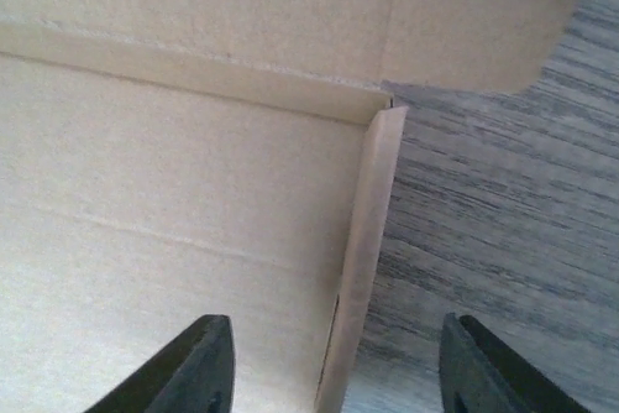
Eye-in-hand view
[request] Is the box @ [171, 126] on the left or right of the gripper as seen in the photo?
[reply] left
[request] What is the depth gap between the gripper fingertips and the box @ [171, 126], along the approach direction only, in cm?
[reply] 5.7
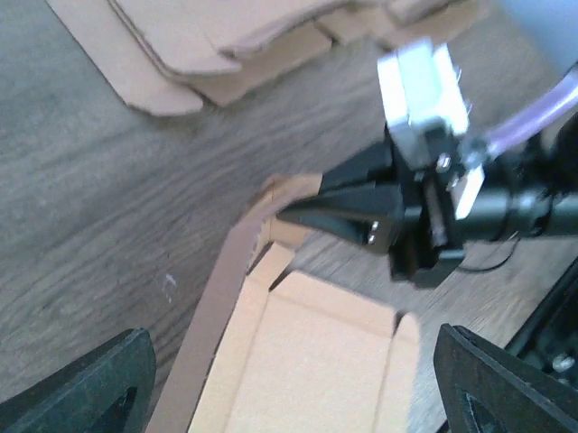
[request] What is the depth gap between the gripper fingertips and the paper box @ [285, 352], along the approach direction only, in cm?
[reply] 15.3
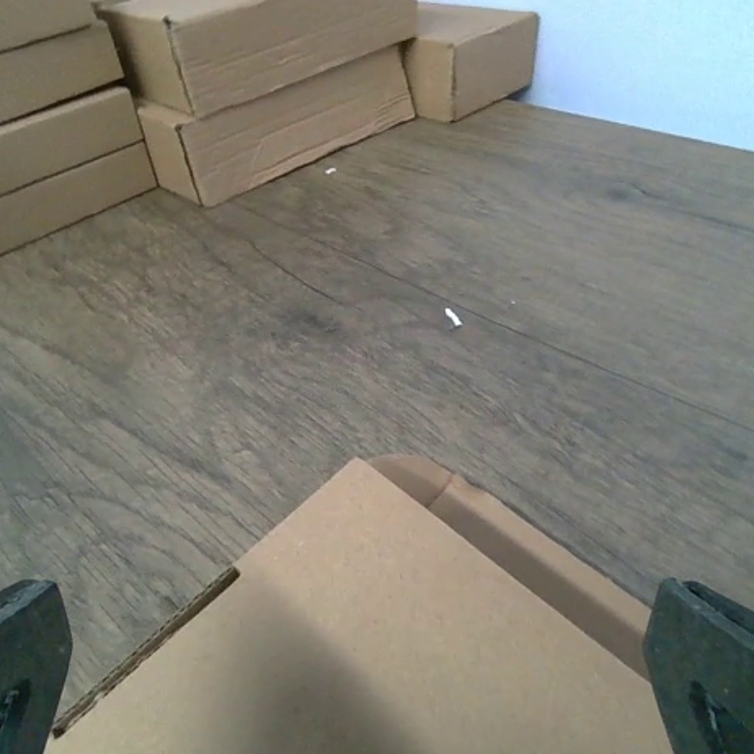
[request] What is the depth gap between the gripper fingertips and the paper box @ [470, 56], along the approach direction only, in cm?
[reply] 42.3
